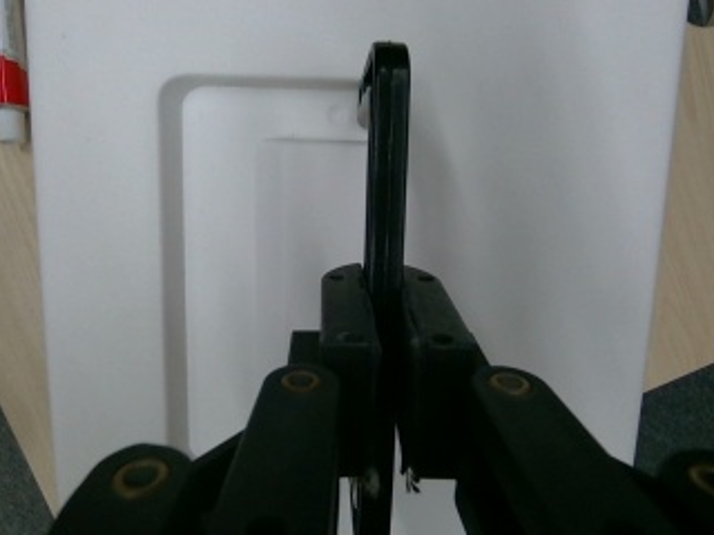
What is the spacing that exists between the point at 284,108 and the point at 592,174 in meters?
0.10

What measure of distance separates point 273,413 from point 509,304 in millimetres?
126

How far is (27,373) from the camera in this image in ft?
0.90

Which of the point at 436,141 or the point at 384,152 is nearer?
the point at 384,152

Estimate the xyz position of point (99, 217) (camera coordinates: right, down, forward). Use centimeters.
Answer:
(-8.6, -1.7, 15.7)

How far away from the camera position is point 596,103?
162 millimetres

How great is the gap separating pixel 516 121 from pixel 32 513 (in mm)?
1093

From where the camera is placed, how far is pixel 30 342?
27.4 centimetres

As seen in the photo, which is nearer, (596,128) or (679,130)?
(596,128)

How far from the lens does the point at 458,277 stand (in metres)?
0.17

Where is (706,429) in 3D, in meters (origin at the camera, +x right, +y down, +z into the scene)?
(0.786, 0.366, 1.140)

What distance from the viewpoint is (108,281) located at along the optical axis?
0.16 metres

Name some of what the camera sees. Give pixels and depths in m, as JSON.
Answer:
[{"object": "thin black handle", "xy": [387, 168], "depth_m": 0.087}, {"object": "white lid", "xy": [525, 201], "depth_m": 0.167}]

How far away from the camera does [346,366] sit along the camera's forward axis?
76mm

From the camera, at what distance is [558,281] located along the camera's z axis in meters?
0.17

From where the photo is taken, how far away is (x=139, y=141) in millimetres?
151

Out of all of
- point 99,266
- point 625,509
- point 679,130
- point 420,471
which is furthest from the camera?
point 679,130

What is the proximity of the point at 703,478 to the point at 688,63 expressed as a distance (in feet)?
1.22
